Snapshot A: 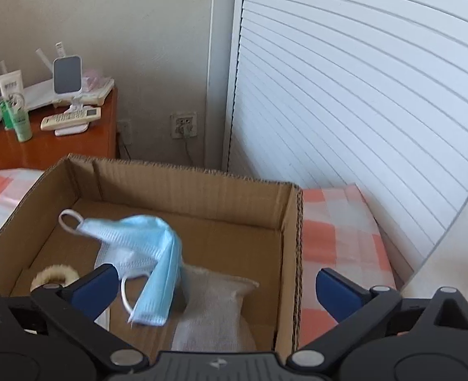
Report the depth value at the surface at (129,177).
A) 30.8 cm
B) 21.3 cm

A)

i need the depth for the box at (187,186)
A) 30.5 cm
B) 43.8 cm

A)

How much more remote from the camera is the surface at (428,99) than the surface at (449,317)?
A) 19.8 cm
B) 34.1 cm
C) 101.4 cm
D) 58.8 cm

A)

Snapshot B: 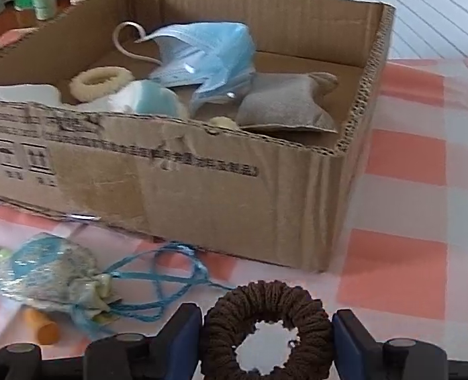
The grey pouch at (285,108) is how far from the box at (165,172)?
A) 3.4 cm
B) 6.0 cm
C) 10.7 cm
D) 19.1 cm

C)

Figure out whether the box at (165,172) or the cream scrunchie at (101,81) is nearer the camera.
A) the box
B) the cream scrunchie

A)

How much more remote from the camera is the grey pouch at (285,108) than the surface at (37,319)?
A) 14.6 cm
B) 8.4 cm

B)

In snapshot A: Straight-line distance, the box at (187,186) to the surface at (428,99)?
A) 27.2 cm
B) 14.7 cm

A)

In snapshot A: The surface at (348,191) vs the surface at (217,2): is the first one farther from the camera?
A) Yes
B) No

B)

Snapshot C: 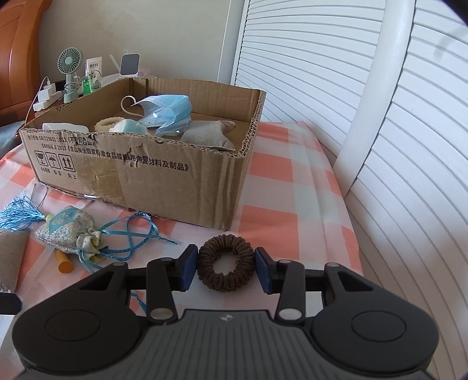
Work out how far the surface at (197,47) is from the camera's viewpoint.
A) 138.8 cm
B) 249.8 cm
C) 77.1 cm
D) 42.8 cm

C)

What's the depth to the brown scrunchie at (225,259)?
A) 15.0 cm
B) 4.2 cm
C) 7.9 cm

A)

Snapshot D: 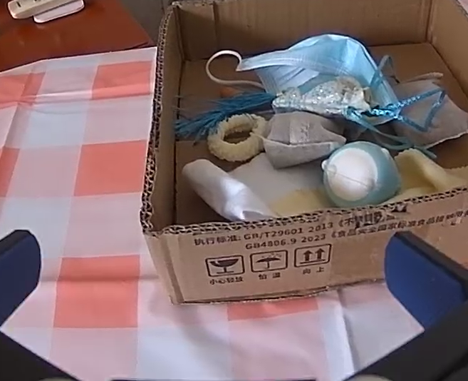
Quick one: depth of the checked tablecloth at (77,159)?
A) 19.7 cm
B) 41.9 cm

B)

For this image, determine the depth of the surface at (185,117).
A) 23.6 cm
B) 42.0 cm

B)

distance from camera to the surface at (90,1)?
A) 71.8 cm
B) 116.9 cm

A)

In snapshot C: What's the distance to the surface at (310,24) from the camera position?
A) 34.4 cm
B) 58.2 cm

A)

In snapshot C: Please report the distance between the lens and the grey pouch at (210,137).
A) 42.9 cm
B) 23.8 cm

B)

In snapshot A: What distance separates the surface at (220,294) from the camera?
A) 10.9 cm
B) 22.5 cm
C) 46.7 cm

B)

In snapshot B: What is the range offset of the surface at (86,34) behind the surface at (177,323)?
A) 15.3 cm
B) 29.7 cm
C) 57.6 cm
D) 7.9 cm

B)

